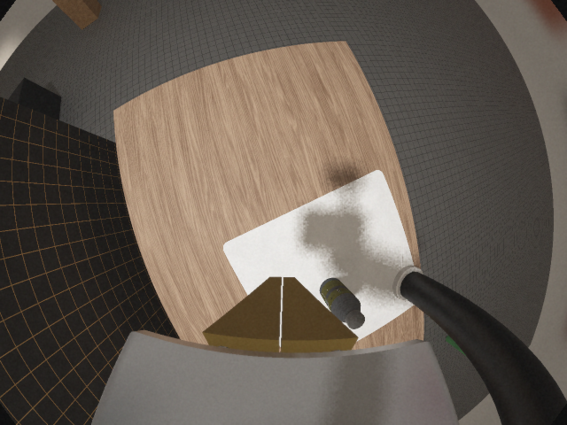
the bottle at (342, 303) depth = 325 mm
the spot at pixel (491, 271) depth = 1261 mm
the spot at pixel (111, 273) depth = 398 mm
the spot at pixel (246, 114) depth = 404 mm
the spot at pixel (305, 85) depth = 411 mm
